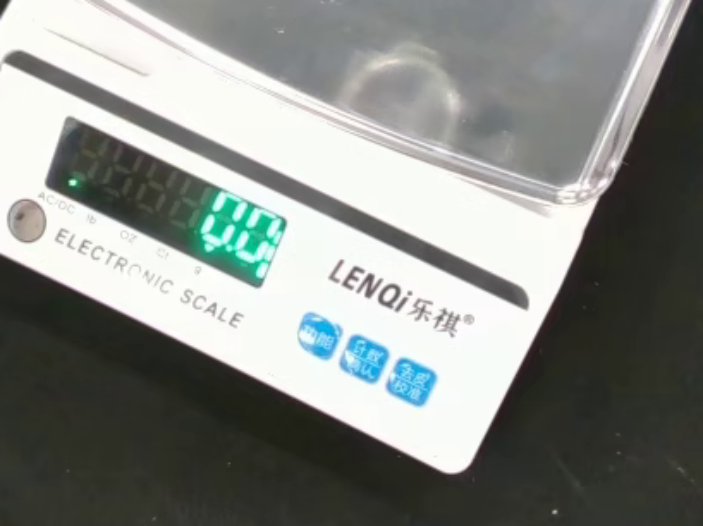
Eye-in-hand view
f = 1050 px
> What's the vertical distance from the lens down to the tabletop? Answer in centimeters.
The camera is at 36.4 centimeters.
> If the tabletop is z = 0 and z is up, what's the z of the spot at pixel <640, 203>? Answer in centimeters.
Its height is 0.0 centimeters.
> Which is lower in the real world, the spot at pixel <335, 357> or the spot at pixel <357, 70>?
The spot at pixel <335, 357> is lower.
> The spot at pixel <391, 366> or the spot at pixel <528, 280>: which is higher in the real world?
The spot at pixel <528, 280> is higher.
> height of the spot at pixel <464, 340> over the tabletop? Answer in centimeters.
It's 4.3 centimeters up.
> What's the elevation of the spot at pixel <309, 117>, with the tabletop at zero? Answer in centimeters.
Its height is 5.9 centimeters.
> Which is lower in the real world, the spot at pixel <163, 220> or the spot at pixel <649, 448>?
It's the spot at pixel <649, 448>.
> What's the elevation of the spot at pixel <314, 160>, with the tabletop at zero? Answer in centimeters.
It's 5.5 centimeters up.
